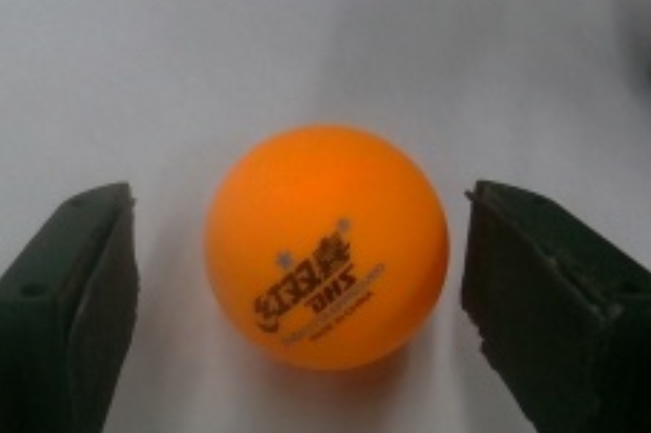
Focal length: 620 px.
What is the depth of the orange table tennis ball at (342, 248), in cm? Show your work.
Real span ≈ 3.7 cm
Opposite edges: (205, 248), (448, 248)
Span in the image = 448 − 205 = 243 px
Depth = focal length × real span / span in the image = 620 × 3.7 / 243 = 9.4 cm
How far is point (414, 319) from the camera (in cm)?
9.3
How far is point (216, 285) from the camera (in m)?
0.096
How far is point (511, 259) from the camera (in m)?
0.084
